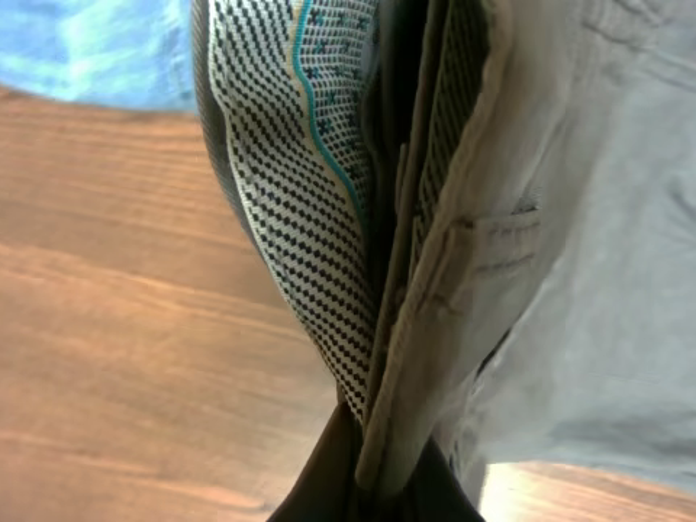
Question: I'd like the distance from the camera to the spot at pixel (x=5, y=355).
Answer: Looks like 17.0 inches.

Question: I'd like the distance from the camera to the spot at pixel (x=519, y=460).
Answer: Looks like 13.4 inches.

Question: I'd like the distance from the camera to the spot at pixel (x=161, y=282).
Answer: Looks like 15.3 inches.

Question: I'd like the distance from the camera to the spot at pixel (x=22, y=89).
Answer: Looks like 14.4 inches.

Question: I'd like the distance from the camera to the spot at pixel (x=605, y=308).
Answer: Looks like 12.4 inches.

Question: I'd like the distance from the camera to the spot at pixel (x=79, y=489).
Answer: Looks like 16.9 inches.

